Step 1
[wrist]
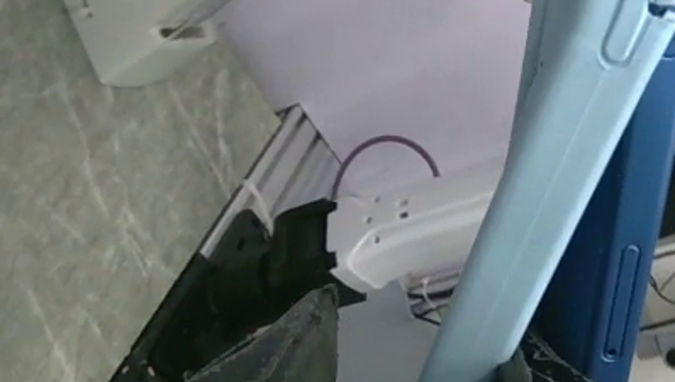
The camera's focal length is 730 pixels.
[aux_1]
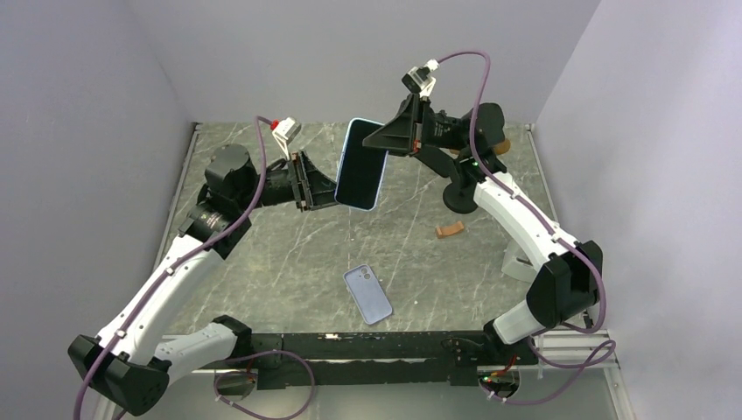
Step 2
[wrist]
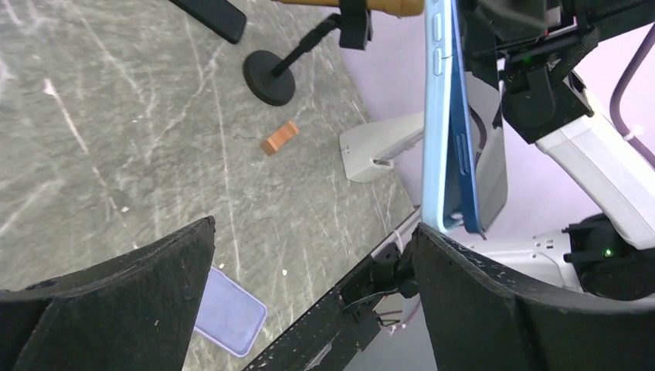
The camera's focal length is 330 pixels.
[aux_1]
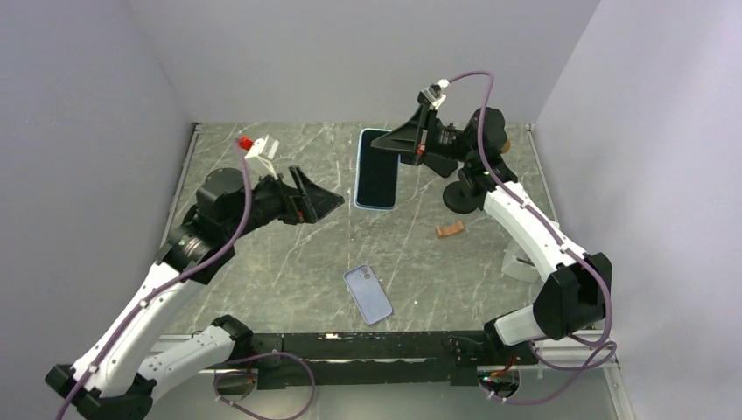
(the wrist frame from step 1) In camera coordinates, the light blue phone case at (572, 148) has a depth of 0.092 metres.
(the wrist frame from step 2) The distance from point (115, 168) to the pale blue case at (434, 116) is 0.404 metres.
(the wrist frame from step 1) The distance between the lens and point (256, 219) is 0.739 metres.
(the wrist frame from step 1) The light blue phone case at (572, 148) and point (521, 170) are 0.008 metres apart.
